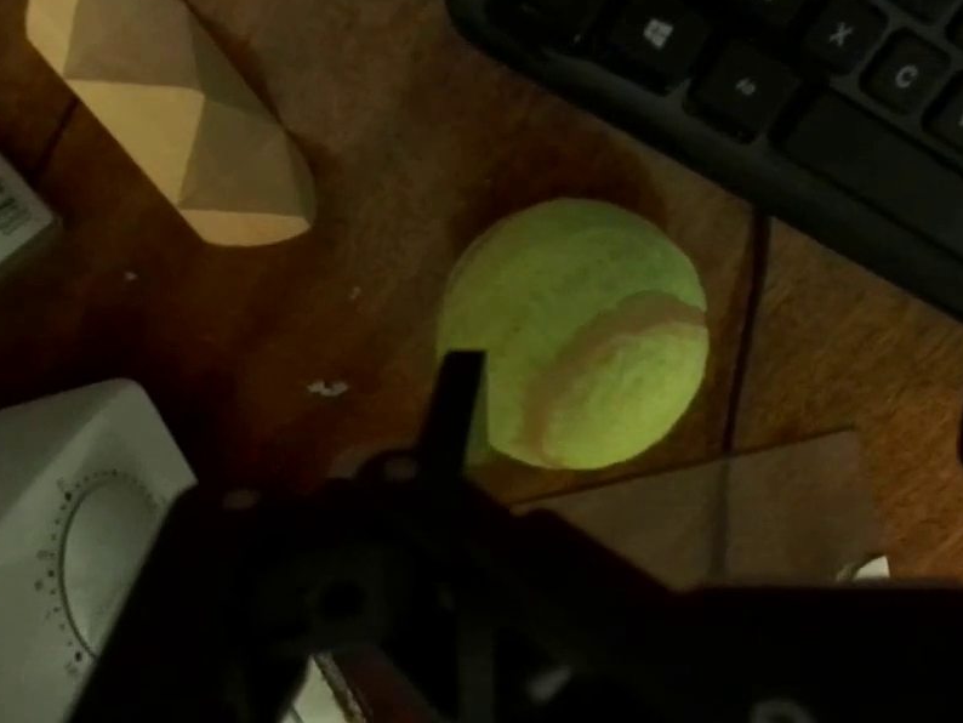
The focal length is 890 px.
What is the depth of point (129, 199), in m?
0.224
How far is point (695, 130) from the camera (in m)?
0.210
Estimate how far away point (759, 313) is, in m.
0.247
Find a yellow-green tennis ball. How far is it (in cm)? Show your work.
Position in the image: (573, 290)
Endpoints: (516, 214), (642, 451)
Apparent span = sqrt((642 - 516)^2 + (451 - 214)^2) = 268 px
True span: about 5.8 cm
Distance from the camera = focal length * true span / apparent span = 890 * 5.8 / 268 = 19.3 cm
